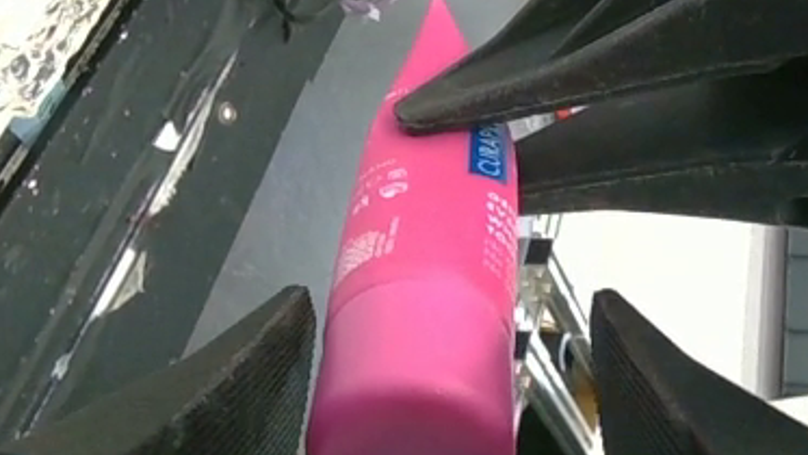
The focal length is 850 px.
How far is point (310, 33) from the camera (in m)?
0.543
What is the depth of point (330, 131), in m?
0.564
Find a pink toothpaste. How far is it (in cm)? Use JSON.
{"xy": [410, 421], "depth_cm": 10.8}
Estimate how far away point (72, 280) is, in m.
0.378
